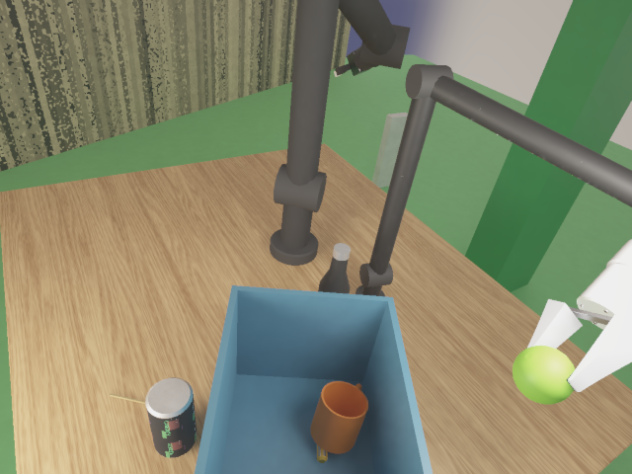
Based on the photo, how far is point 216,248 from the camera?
1.087 meters

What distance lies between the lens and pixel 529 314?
3.381 ft

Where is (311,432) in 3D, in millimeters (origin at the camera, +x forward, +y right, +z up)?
(699, -7, -317)

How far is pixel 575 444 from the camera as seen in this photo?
771 mm

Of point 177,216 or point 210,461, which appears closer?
point 210,461

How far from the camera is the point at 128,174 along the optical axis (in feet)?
4.323

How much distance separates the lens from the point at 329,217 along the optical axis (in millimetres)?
1259

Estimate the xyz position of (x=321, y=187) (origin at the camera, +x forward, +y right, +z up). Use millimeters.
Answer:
(971, 12, 113)

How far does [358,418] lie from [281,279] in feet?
1.420

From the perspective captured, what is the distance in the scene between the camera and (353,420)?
2.135ft

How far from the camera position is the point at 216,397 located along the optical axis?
0.522m

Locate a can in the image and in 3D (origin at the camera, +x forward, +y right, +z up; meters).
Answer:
[172,417], at (0.601, -0.201, -0.252)

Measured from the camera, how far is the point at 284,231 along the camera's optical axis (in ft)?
3.442

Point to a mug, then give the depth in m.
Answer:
[335, 426], 0.656 m

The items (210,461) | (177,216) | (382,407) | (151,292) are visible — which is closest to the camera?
(210,461)

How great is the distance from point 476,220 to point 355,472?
2.292m

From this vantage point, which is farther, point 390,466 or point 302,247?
point 302,247

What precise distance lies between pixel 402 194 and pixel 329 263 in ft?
1.175

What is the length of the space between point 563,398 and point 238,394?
51.5cm
